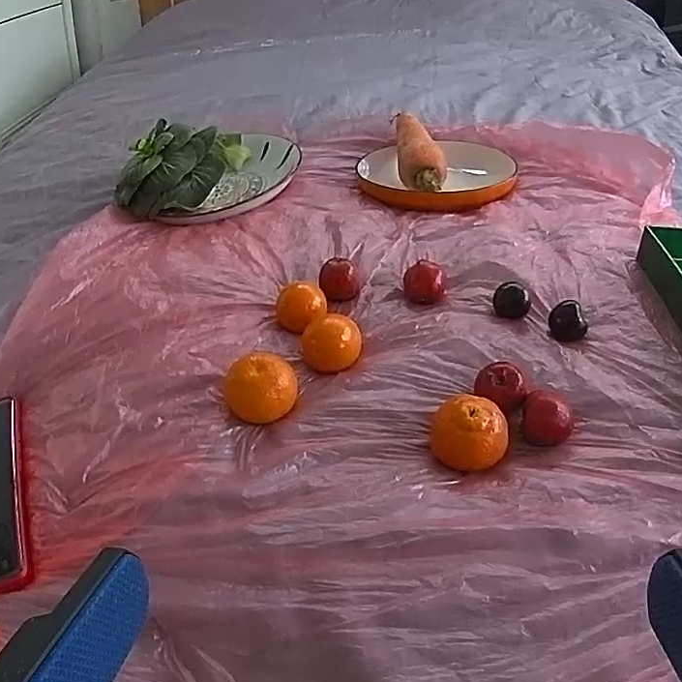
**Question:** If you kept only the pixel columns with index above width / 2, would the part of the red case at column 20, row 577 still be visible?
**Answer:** No.

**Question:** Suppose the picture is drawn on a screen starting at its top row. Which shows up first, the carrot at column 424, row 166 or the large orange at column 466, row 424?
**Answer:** The carrot.

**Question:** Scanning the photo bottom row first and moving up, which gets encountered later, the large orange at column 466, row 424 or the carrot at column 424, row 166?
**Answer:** The carrot.

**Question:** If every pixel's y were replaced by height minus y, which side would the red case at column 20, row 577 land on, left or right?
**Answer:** Left.

